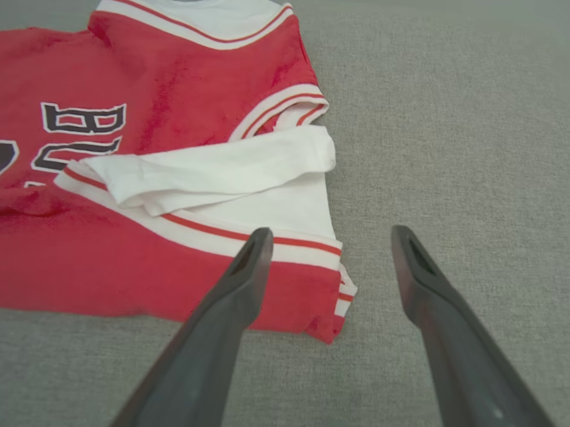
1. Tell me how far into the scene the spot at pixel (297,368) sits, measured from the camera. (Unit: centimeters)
15.3 cm.
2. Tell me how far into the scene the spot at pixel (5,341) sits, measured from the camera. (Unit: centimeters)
16.4 cm.
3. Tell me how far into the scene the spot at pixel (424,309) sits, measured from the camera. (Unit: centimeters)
7.5 cm.
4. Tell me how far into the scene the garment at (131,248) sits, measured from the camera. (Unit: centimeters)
17.2 cm.
